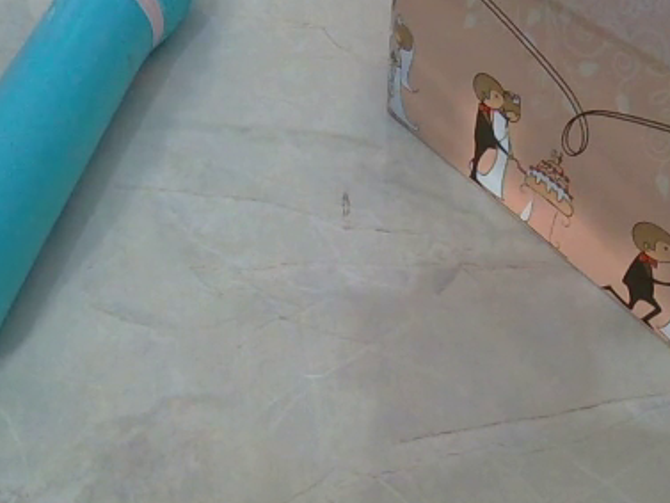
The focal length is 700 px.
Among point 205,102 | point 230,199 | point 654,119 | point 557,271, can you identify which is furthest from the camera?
point 205,102

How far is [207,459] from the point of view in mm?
162

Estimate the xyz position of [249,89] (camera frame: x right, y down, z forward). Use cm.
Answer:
(-3.1, -5.9, 25.9)

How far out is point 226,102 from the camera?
0.835ft

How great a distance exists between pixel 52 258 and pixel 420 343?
109mm

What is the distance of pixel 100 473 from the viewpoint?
0.525 ft

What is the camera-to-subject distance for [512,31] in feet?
0.58

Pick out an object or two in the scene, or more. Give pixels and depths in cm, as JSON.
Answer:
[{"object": "teal plastic marker-like cylinder", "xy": [13, 214], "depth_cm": 18.4}]

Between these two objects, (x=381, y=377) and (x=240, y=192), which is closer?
(x=381, y=377)

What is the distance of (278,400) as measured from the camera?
0.563 ft

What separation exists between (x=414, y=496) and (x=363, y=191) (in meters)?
0.10

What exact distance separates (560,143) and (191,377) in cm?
11.3

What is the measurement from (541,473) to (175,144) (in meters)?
0.16

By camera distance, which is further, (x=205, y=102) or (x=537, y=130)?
(x=205, y=102)

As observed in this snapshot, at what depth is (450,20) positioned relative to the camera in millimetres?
197

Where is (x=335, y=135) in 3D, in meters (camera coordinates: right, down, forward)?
(0.000, -0.039, 0.241)

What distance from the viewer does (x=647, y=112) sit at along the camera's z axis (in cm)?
15.3

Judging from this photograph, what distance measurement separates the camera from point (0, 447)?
0.17m
